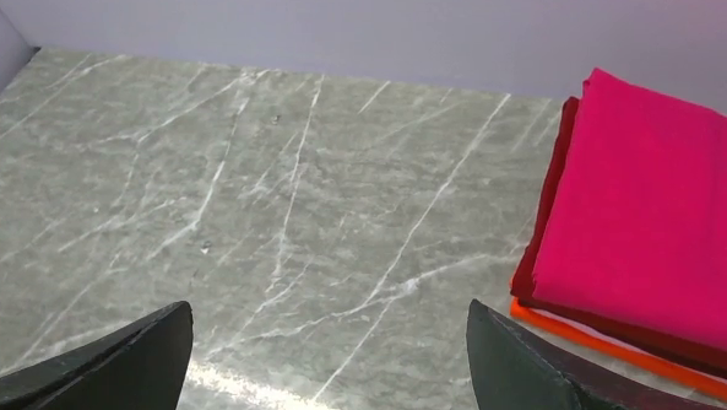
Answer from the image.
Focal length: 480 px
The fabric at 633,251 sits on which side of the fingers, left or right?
right
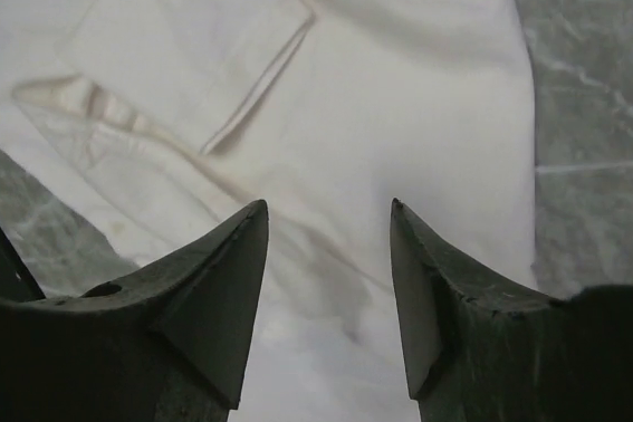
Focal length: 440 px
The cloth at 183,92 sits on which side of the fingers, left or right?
left
